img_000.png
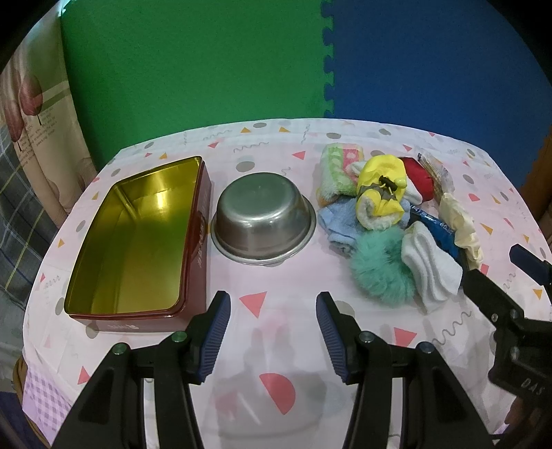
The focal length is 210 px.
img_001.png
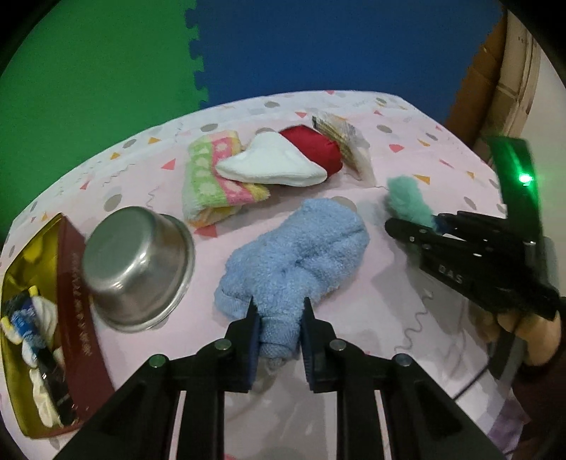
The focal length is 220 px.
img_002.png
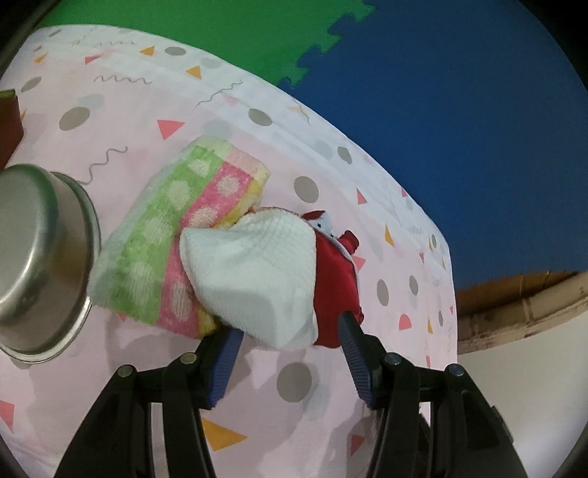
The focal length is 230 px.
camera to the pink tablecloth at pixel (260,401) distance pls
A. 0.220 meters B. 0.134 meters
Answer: B
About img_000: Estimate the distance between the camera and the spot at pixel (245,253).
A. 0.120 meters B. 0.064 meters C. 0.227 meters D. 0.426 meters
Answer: C
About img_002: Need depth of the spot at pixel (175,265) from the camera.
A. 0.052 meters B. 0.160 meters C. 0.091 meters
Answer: C
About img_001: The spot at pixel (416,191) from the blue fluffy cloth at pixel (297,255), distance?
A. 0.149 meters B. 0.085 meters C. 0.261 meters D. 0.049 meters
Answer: A
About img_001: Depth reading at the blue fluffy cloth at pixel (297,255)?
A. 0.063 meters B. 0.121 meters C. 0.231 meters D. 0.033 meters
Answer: B
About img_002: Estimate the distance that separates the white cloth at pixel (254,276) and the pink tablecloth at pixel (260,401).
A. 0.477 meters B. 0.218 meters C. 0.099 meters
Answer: C
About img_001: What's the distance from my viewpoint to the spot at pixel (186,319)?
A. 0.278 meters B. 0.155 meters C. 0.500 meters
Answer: B
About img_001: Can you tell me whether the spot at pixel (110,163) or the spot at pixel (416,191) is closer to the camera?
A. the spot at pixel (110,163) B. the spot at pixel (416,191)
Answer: B
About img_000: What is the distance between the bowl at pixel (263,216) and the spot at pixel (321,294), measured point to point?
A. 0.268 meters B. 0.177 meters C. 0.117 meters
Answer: C
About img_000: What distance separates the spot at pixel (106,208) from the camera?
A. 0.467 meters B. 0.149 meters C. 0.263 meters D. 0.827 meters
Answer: C
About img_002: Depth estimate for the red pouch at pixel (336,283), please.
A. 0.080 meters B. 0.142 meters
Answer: B
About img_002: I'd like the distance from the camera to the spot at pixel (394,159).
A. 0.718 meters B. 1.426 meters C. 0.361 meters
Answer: C
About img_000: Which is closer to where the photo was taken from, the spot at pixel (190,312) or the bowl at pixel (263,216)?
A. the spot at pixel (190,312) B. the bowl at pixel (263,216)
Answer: A
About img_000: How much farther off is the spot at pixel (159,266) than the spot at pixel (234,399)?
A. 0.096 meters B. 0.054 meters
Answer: A
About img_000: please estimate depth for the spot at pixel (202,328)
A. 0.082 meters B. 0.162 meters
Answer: A
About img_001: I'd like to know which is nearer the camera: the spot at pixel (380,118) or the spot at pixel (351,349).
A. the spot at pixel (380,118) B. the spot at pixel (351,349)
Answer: B
